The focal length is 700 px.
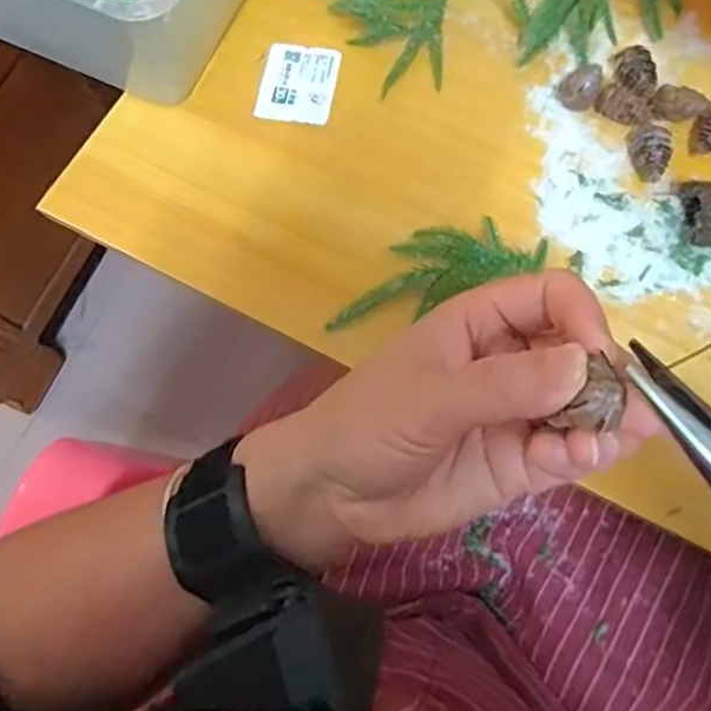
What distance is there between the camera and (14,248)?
77.3 centimetres

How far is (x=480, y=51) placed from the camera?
1.464 feet

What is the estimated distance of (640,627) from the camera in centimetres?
40.9

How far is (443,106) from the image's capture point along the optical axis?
0.436 meters

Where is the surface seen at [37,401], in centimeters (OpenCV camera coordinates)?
(-40.0, 5.2, 93.1)

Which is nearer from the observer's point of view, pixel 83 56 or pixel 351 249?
pixel 351 249

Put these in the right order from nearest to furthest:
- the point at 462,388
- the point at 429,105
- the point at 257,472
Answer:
the point at 462,388 < the point at 257,472 < the point at 429,105

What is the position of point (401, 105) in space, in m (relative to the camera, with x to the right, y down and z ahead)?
(0.030, -0.164, 0.438)

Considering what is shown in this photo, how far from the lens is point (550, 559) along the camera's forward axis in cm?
43.9

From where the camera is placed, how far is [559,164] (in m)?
0.421

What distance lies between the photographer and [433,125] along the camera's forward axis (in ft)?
1.418

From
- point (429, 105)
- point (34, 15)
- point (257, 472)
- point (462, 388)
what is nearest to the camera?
point (462, 388)

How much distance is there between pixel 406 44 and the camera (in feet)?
1.461

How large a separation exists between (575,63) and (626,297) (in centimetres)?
16.5

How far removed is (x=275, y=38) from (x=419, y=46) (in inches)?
4.02

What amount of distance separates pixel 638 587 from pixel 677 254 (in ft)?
0.629

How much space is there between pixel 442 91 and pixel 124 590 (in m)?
0.333

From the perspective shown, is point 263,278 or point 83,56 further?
point 83,56

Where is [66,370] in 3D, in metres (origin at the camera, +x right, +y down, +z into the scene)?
(-0.384, 0.014, 0.976)

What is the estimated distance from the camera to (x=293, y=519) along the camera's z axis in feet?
0.830

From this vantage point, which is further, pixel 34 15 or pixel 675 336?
pixel 34 15

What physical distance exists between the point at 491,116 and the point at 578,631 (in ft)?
1.018

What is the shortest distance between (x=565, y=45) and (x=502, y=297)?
300 millimetres
